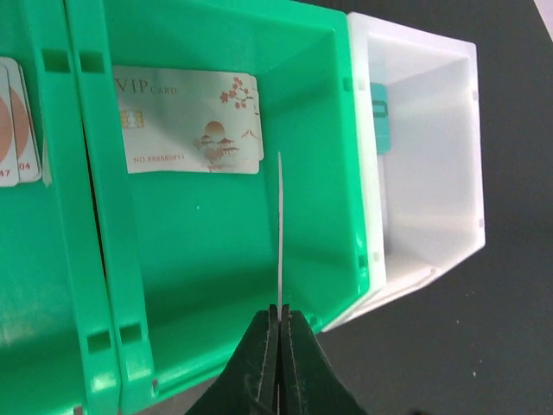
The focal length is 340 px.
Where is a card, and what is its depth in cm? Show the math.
Position in the image: (188, 120)
Edge pixels: (187, 170), (188, 70)
Size in the image = sqrt((188 - 187)**2 + (170 - 70)**2) = 100 px
Real size ~ 5.5 cm
Depth = focal length * real size / size in the image = 340 * 5.5 / 100 = 18.7 cm
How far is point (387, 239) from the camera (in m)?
0.30
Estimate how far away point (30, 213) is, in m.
0.16
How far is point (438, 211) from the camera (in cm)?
25.9
